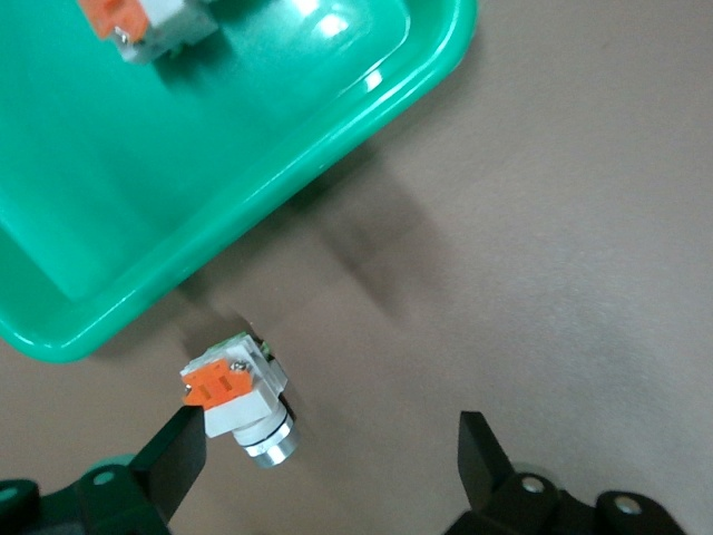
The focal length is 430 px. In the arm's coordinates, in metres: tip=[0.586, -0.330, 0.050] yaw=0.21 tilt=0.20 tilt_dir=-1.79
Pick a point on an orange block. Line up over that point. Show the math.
Orange block: at (103, 21)
Going straight down, the gripper lands at: (348, 366)
Offset right in the picture ≈ -0.078 m
Offset up in the picture ≈ 0.149 m
Picture right, in the arm's axes = (cos(yaw), sin(yaw)) = (cos(0.21), sin(0.21)) = (0.978, 0.208)
Picture up, in the arm's axes = (-sin(yaw), cos(yaw)) = (-0.208, 0.978)
Move = offset right · picture right + offset up · picture up = -0.078 · (0.978, 0.208) + 0.149 · (-0.208, 0.978) = (-0.107, 0.129) m
Target = tip + move = (0.586, -0.330) + (-0.107, 0.129) = (0.479, -0.201) m
Distance to move = √((-0.107)² + 0.129²) = 0.168 m
Lined up before moving (within 0.02 m)? 0.168 ≥ 0.02, so no
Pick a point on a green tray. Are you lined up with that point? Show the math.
Green tray: at (137, 167)
Going straight down, the gripper lands at: (348, 366)
Offset right in the picture ≈ -0.093 m
Offset up in the picture ≈ 0.100 m
Picture right, in the arm's axes = (cos(yaw), sin(yaw)) = (cos(0.21), sin(0.21)) = (0.978, 0.208)
Picture up, in the arm's axes = (-sin(yaw), cos(yaw)) = (-0.208, 0.978)
Move = offset right · picture right + offset up · picture up = -0.093 · (0.978, 0.208) + 0.100 · (-0.208, 0.978) = (-0.112, 0.078) m
Target = tip + move = (0.586, -0.330) + (-0.112, 0.078) = (0.474, -0.252) m
Distance to move = √((-0.112)² + 0.078²) = 0.136 m
Lined up (within 0.02 m)? 0.136 ≥ 0.02, so no
